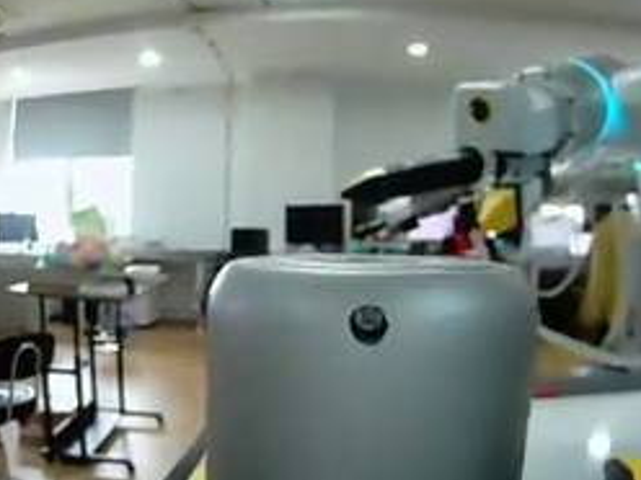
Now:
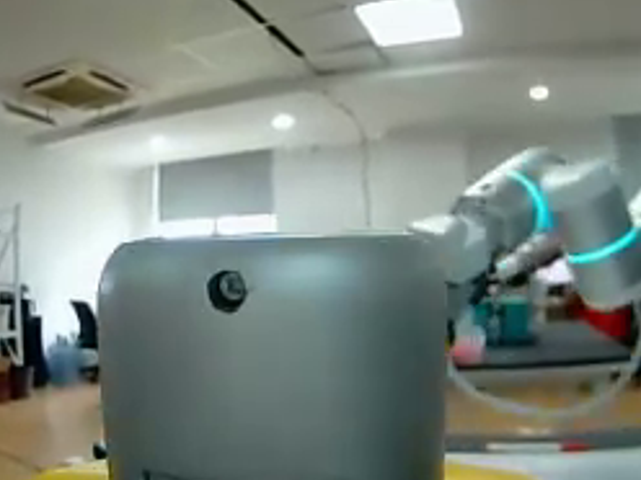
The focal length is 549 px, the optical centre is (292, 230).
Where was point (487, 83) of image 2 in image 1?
[366, 34]
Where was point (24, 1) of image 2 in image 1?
out of view
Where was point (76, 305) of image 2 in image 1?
out of view
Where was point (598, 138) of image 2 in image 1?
hidden
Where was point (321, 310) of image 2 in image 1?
moved
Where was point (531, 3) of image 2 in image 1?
out of view
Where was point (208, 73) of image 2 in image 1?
[79, 1]
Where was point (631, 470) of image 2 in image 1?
[619, 417]
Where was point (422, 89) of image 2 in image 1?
[299, 34]
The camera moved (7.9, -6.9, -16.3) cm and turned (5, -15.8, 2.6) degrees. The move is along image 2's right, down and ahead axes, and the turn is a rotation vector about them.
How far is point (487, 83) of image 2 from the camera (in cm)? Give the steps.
Match in image 1: (366, 34)
Lens distortion: too large to triangulate
Depth by eye ≈ 410.5 cm
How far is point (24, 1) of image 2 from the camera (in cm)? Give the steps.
Match in image 1: out of view, so can't triangulate
Depth by eye ≈ 270.0 cm
